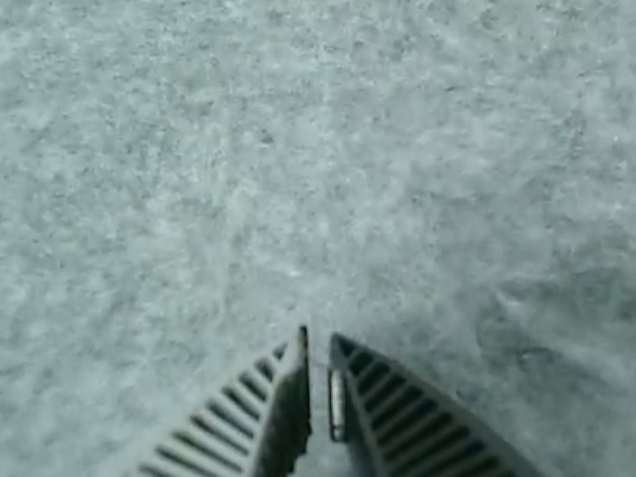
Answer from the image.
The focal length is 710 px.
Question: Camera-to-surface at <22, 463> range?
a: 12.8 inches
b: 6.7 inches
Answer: b

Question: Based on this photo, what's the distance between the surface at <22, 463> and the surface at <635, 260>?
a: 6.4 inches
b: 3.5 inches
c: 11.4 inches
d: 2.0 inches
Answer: a

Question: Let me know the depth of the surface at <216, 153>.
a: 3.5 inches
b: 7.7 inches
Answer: b

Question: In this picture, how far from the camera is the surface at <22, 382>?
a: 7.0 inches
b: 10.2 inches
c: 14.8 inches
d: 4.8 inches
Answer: a

